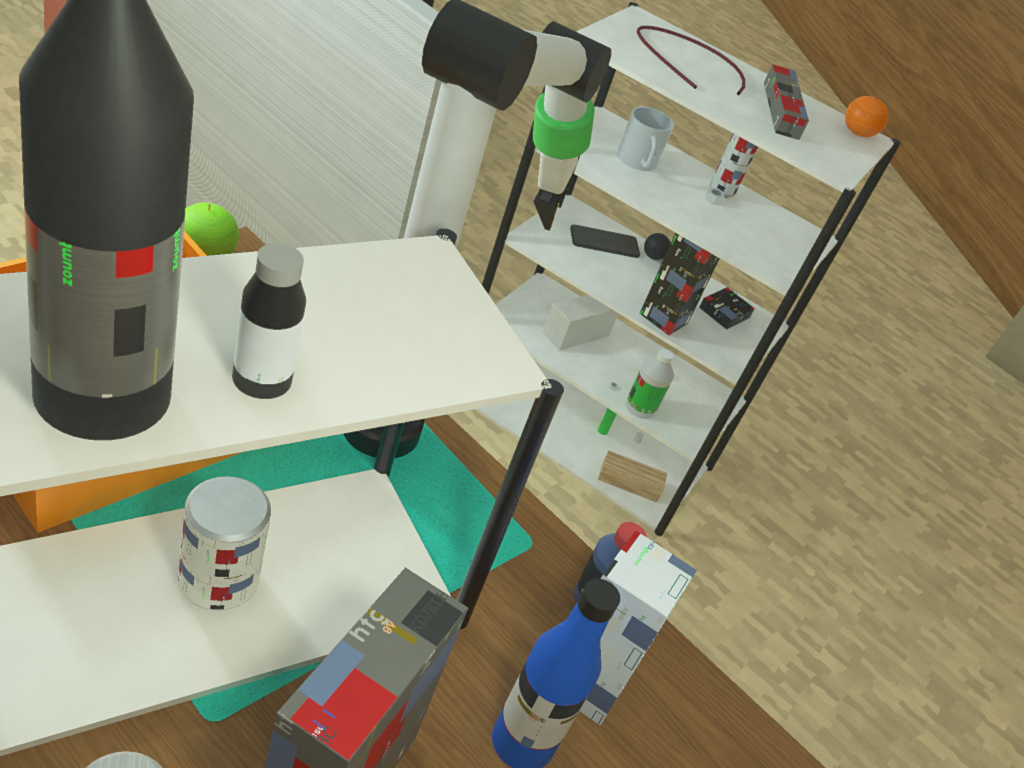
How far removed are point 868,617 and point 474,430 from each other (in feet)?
3.065

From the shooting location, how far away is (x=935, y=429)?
9.327ft

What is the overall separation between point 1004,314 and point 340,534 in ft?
9.511

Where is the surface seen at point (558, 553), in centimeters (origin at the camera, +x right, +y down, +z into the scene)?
(5.1, 18.4, 116.6)

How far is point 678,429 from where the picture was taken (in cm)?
221.1

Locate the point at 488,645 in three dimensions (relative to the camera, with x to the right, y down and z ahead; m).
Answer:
(-0.023, 0.257, 1.056)

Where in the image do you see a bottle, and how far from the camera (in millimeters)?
[270,323], 715 millimeters

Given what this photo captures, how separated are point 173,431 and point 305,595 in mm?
356

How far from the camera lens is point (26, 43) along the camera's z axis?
3.030 meters

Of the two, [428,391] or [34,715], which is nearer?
[428,391]

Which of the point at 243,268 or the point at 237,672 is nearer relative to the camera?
the point at 243,268

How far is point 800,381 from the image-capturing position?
9.312ft

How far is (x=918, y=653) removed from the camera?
7.374 ft

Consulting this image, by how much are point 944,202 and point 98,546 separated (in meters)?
3.378

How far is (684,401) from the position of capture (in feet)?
7.489

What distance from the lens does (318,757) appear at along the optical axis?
73.0 centimetres

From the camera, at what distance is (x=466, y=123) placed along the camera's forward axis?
3.065 feet

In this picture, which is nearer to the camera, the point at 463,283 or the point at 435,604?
the point at 435,604
